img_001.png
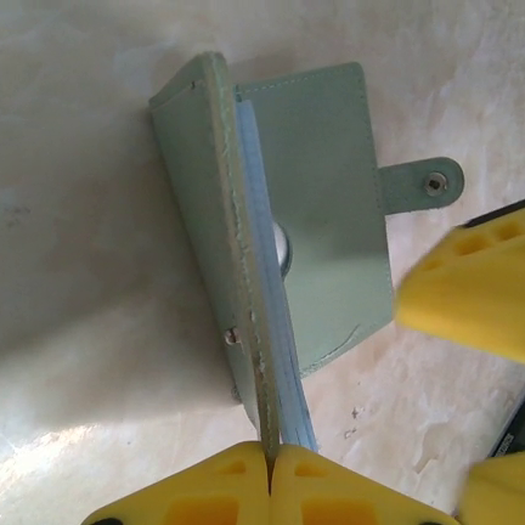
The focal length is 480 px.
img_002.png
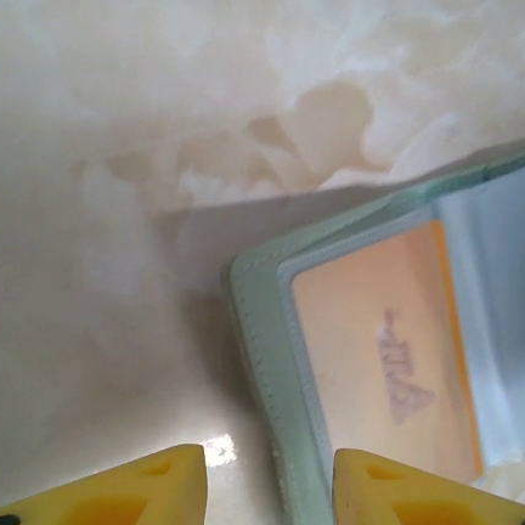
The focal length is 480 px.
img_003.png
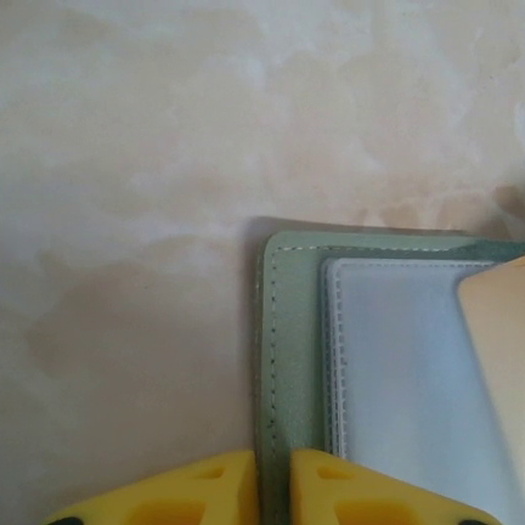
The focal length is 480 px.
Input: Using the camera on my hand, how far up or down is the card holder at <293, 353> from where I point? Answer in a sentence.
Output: Viewed through the wrist-mounted camera, the card holder at <293, 353> is displaced vertically from the gripper's boresight by 21 millimeters up.
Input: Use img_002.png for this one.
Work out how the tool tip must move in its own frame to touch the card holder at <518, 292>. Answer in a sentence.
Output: Seen from the gripper's frame, the fingertips reach the card holder at <518, 292> by moving 83 millimeters to the right, 3 millimeters up and 74 millimeters forward.
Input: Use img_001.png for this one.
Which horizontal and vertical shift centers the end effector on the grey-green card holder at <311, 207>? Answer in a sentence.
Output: In the plane perpendicular to the gripper's axis, the tool must move to align with the grey-green card holder at <311, 207> by 14 millimeters to the right and 26 millimeters up.
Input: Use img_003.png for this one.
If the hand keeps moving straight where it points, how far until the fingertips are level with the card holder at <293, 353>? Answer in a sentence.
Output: Along the tool axis, the card holder at <293, 353> sits beyond the tool tip by 10 millimeters.
